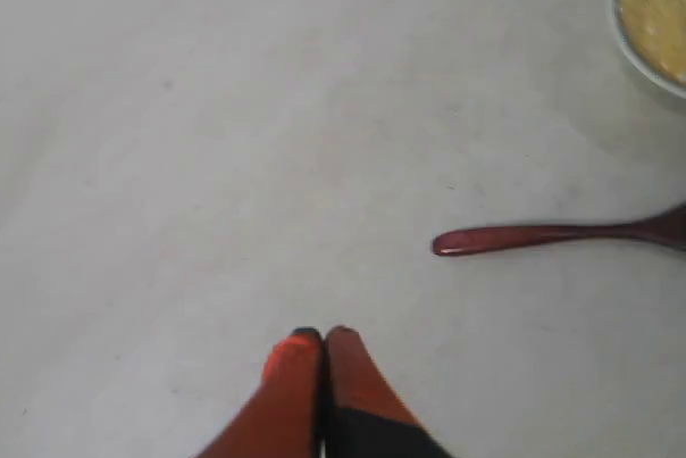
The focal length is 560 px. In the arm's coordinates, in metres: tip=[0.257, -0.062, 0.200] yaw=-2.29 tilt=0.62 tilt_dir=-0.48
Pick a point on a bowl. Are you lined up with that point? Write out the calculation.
Bowl: at (649, 23)
Where the gripper would land if it went straight down: (383, 361)
Offset right in the picture ≈ 0.145 m
Offset up in the picture ≈ 0.173 m
Picture right, in the arm's axes = (cos(yaw), sin(yaw)) = (cos(-2.29), sin(-2.29)) = (-0.659, -0.752)
Picture up, in the arm's axes = (-sin(yaw), cos(yaw)) = (0.752, -0.659)
Move = offset right * picture right + offset up * picture up = 0.145 * (-0.659, -0.752) + 0.173 * (0.752, -0.659) = (0.035, -0.223) m
Goal = tip + move = (0.257, -0.062) + (0.035, -0.223) = (0.292, -0.285) m
Distance to move = sqrt(0.035^2 + (-0.223)^2) = 0.226 m
Lined up (within 0.02 m)? 0.226 >= 0.02, so no
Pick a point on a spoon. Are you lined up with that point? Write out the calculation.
Spoon: at (561, 236)
Where the gripper would land if it went straight down: (383, 361)
Offset right in the picture ≈ 0.101 m
Offset up in the picture ≈ 0.068 m
Picture right, in the arm's axes = (cos(yaw), sin(yaw)) = (cos(-2.29), sin(-2.29)) = (-0.659, -0.752)
Picture up, in the arm's axes = (-sin(yaw), cos(yaw)) = (0.752, -0.659)
Move = offset right * picture right + offset up * picture up = 0.101 * (-0.659, -0.752) + 0.068 * (0.752, -0.659) = (-0.015, -0.121) m
Goal = tip + move = (0.257, -0.062) + (-0.015, -0.121) = (0.242, -0.183) m
Distance to move = sqrt((-0.015)^2 + (-0.121)^2) = 0.122 m
Lined up (within 0.02 m)? 0.122 >= 0.02, so no
